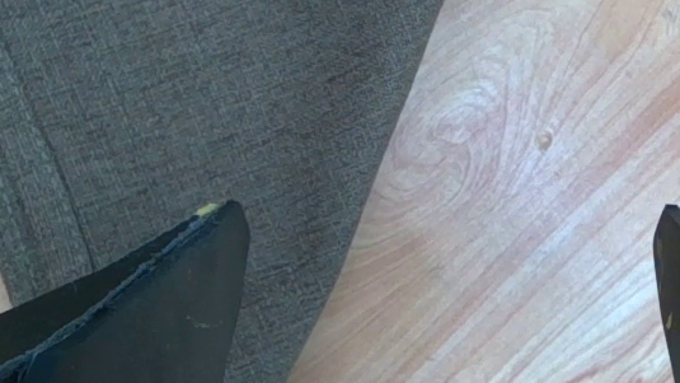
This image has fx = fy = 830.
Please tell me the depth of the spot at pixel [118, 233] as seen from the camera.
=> I'd estimate 22.2 cm.
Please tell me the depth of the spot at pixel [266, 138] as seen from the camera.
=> I'd estimate 22.5 cm.
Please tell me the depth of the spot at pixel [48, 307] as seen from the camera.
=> I'd estimate 10.3 cm.
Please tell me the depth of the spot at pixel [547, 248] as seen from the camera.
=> I'd estimate 23.7 cm.
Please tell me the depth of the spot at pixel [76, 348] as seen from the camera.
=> I'd estimate 9.0 cm.
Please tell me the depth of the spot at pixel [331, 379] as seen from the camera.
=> I'd estimate 23.0 cm.
